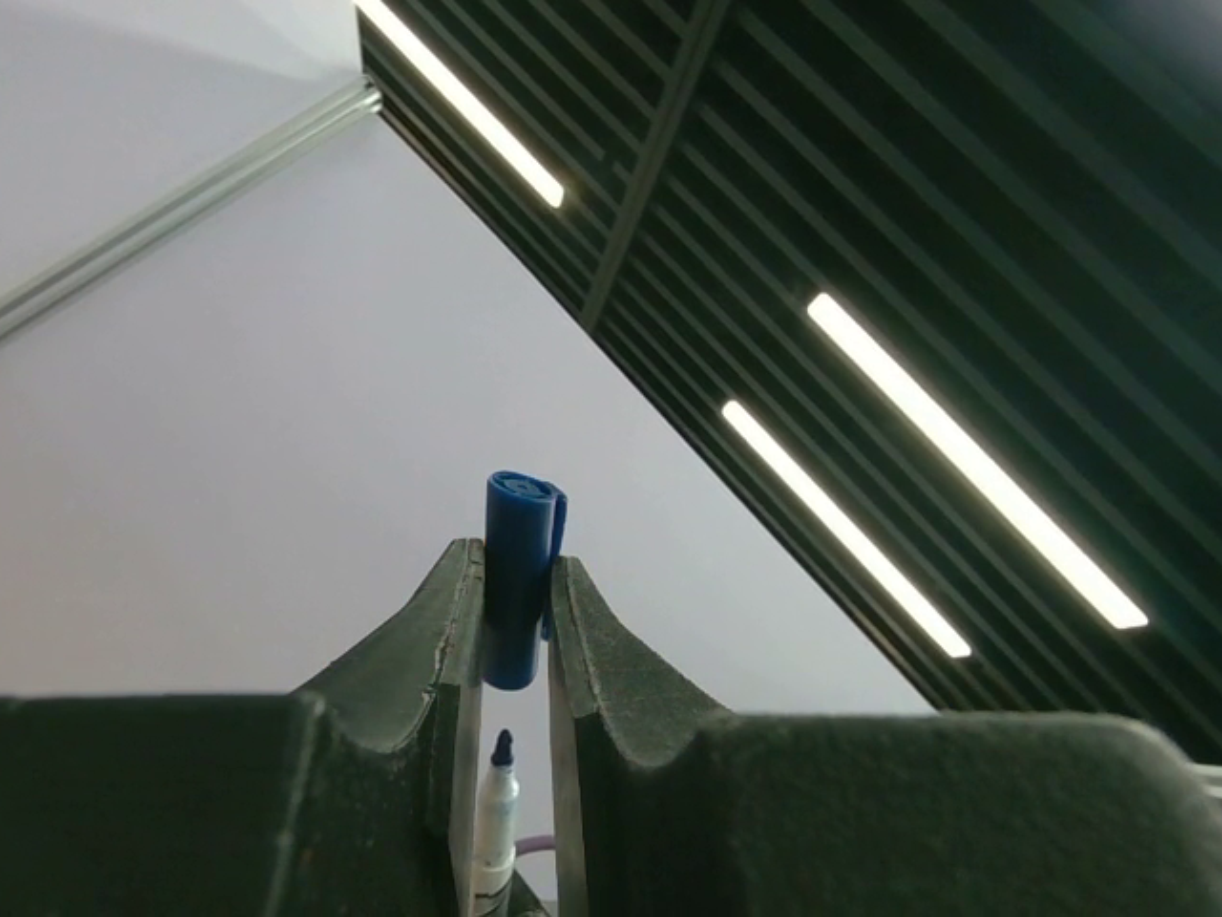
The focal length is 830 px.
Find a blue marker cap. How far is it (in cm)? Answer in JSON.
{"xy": [526, 511], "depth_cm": 13.4}
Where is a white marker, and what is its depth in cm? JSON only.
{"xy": [497, 797], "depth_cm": 16.1}
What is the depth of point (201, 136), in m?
0.87
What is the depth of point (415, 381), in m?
0.89
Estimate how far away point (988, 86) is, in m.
1.45
